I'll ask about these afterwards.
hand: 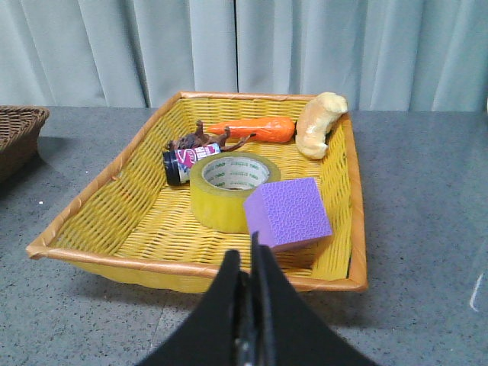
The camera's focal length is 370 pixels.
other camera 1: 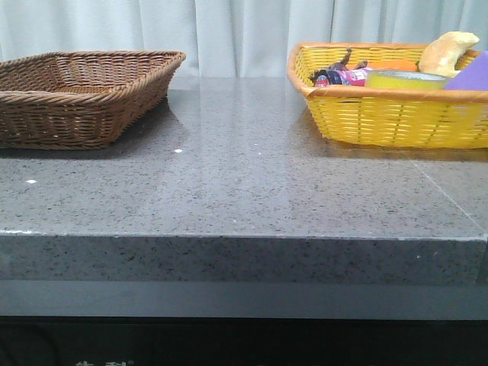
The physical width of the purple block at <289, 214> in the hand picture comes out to 8 cm.
